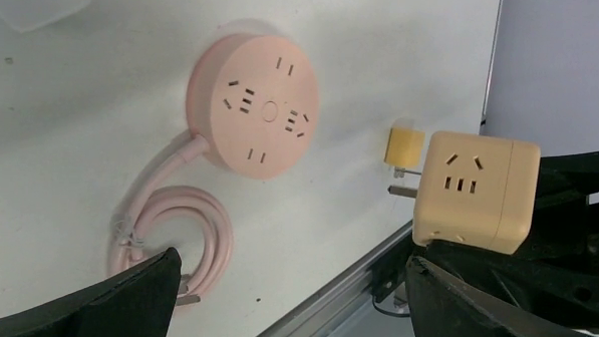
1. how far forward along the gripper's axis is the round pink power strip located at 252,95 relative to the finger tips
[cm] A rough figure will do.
Roughly 15cm.
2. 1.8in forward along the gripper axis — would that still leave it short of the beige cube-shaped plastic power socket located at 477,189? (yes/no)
Yes.
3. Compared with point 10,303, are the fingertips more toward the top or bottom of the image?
Top.
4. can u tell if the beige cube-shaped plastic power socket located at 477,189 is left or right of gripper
Right.
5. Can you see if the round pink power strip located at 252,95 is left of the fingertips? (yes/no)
Yes.
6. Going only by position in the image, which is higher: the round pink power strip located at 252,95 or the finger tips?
The round pink power strip located at 252,95.
